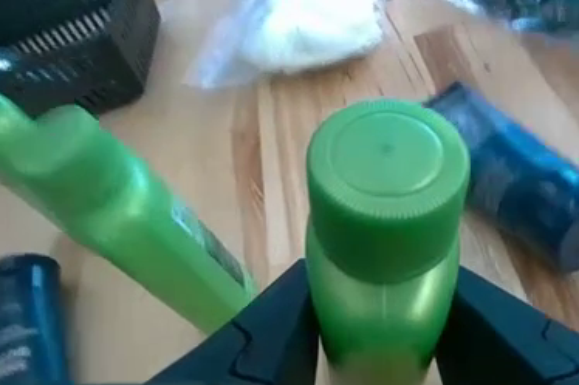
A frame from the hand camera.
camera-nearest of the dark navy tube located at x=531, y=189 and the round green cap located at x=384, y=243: The round green cap.
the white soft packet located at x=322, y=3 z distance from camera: 10 in.
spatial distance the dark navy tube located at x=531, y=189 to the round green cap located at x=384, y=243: 4 in.
